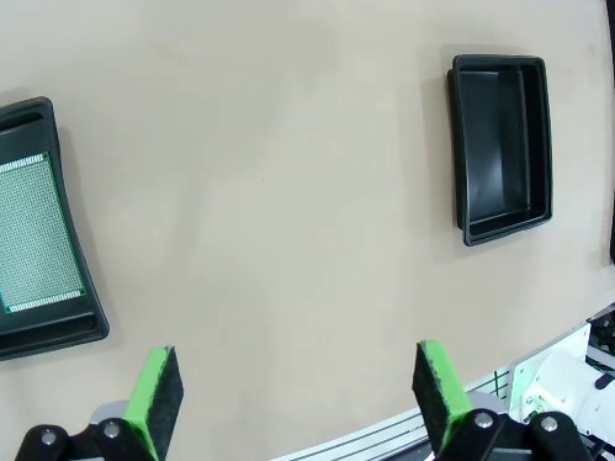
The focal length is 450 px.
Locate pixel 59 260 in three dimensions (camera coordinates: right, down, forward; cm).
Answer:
(-20.0, 2.6, 32.2)

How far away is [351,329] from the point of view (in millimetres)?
437

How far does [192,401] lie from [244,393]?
5.1 cm

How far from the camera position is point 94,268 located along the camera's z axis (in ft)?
1.102

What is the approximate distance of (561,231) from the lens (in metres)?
0.531

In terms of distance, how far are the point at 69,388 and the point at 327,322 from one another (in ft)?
0.829

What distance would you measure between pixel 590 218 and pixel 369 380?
0.398 meters

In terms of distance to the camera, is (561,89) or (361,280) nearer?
(361,280)

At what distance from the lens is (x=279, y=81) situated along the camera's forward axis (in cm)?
36.0

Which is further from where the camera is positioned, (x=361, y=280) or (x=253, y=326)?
(x=361, y=280)

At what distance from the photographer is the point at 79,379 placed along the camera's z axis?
348 mm

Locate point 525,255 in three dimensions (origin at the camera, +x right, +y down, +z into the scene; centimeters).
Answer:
(27.3, 3.3, 51.2)

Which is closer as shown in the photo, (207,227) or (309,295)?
(207,227)

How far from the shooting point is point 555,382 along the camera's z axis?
0.736 meters

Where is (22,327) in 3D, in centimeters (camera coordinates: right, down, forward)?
(-24.2, 8.5, 31.9)

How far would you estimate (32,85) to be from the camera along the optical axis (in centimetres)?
28.8

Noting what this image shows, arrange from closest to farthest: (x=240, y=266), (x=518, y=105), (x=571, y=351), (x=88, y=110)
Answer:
(x=88, y=110) → (x=240, y=266) → (x=518, y=105) → (x=571, y=351)

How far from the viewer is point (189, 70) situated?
1.090ft

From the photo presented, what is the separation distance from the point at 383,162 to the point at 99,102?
0.258 metres

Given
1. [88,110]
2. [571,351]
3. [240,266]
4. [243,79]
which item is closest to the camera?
[88,110]

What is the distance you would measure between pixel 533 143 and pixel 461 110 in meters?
0.129

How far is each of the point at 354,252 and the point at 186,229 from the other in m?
0.158

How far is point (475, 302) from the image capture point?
1.618 feet
